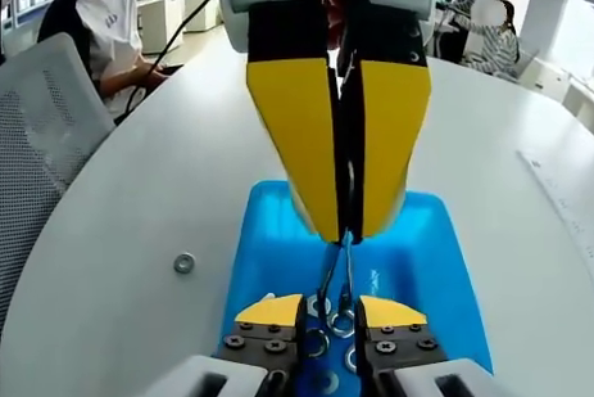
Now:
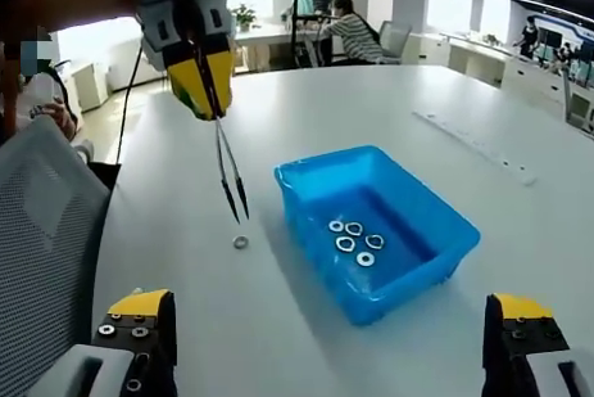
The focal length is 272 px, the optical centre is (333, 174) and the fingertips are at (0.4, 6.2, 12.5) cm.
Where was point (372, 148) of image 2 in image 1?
[437, 201]
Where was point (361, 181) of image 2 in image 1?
[404, 243]
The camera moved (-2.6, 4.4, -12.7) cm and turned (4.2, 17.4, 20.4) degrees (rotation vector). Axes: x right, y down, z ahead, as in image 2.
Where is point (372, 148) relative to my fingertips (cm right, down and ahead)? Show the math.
Same point in image 1: (437, 201)
Lens distortion: small
Corrected for the turn = (437, 201) rotated by (-4.2, -17.4, -20.4) degrees = (358, 197)
Parallax in y = 197 − 148 = 49 px
Pixels from centre = 197 − 174 = 23 px
Depth = (focal length × move down − pixels from centre × move ahead) / parallax = (272 × 4.4 − 23 × (-12.7)) / 49 = (1196.8 − (-292.1)) / 49 = 1488.9 / 49 = 30.4 cm
Right of the camera = (x − centre x) × depth / focal length = (372 − 333) × 30.4 / 272 = 4.4 cm
Down from the camera = (y − centre y) × depth / focal length = (148 − 174) × 30.4 / 272 = -2.9 cm
Offset = (right, down, depth) − fingertips = (4.4, -2.9, 30.4) − (0.4, 6.2, 12.5) = (4.0, -9.1, 17.9) cm
Between the fingers? no
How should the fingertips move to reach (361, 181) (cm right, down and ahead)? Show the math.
Same point in image 1: (404, 243)
Lens distortion: small
Corrected for the turn = (404, 243) rotated by (-4.2, -17.4, -20.4) degrees = (344, 247)
Parallax in y = 247 − 181 = 66 px
Pixels from centre = 247 − 174 = 73 px
Depth = (focal length × move down − pixels from centre × move ahead) / parallax = (272 × 4.4 − 73 × (-12.7)) / 66 = (1196.8 − (-927.1)) / 66 = 2123.9 / 66 = 32.2 cm
Right of the camera = (x − centre x) × depth / focal length = (361 − 333) × 32.2 / 272 = 3.3 cm
Down from the camera = (y − centre y) × depth / focal length = (181 − 174) × 32.2 / 272 = 0.8 cm
Offset = (right, down, depth) − fingertips = (3.3, 0.8, 32.2) − (0.4, 6.2, 12.5) = (2.9, -5.4, 19.7) cm
Between the fingers? no
